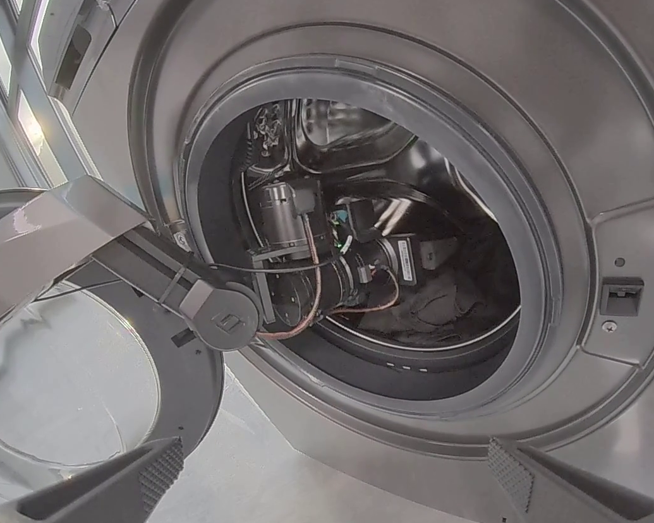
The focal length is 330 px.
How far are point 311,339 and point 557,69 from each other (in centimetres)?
35.3

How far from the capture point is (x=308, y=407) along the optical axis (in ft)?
1.419

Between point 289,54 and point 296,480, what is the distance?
69.5 centimetres

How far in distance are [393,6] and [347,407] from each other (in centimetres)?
38.2

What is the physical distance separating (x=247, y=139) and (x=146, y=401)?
1.095 ft

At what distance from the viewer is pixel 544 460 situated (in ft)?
0.220

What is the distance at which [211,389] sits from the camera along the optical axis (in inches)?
15.52

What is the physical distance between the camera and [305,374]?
0.387m

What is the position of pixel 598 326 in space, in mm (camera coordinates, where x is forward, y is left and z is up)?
(151, -154, -35)

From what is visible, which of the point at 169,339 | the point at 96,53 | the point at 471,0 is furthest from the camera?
the point at 169,339

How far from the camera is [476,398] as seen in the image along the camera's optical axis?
0.783 feet

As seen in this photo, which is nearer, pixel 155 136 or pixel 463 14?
pixel 463 14

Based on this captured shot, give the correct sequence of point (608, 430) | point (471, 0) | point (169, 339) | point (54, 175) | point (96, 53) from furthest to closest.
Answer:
1. point (54, 175)
2. point (169, 339)
3. point (96, 53)
4. point (608, 430)
5. point (471, 0)

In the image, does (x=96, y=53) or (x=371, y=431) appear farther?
(x=371, y=431)

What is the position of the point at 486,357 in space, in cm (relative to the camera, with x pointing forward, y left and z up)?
(27.8, -14.8, -8.7)

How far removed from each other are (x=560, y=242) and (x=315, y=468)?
63.6 centimetres

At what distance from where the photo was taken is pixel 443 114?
0.140 meters

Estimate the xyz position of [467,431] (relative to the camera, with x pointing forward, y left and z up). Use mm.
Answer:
(272, -133, -159)

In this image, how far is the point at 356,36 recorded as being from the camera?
138 millimetres

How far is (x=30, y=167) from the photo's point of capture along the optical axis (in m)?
2.273

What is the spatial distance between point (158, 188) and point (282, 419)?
0.426 metres

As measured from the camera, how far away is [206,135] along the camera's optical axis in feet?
0.739

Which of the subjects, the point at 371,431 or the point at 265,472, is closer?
the point at 371,431
